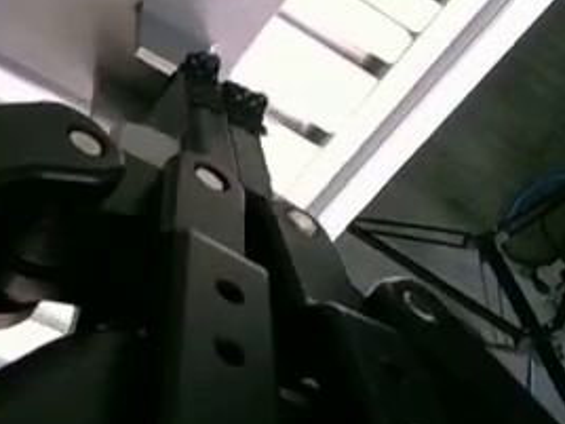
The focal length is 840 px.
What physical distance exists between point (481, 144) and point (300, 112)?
3.621 feet

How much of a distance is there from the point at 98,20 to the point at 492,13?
0.530 feet

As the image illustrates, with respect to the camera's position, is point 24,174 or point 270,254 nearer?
point 24,174

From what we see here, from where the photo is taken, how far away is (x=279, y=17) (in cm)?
34.5

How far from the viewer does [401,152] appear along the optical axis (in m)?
0.391

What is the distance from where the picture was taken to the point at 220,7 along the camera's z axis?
331mm

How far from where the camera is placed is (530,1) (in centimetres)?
35.6

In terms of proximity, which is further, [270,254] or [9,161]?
[270,254]

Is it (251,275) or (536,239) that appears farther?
(536,239)

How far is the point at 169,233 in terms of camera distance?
0.333ft

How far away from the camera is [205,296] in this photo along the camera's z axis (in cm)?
9.1

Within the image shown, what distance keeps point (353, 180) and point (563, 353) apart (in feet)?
2.971

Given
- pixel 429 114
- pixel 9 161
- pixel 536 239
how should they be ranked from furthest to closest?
pixel 536 239 → pixel 429 114 → pixel 9 161

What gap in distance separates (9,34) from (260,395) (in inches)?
11.08

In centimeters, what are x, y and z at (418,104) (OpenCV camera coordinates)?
(5.8, -4.7, 37.8)

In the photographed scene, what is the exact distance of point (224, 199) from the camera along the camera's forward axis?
0.391ft

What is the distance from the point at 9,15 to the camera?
32.1 centimetres

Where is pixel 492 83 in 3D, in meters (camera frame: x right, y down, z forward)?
(0.320, -0.201, 1.365)

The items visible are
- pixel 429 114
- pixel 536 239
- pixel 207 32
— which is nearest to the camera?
pixel 207 32

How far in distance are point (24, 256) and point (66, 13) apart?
239mm

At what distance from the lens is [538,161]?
146.3 centimetres

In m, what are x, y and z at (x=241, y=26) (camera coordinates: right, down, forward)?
(-0.017, -0.075, 0.338)

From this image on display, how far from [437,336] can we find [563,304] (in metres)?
1.125
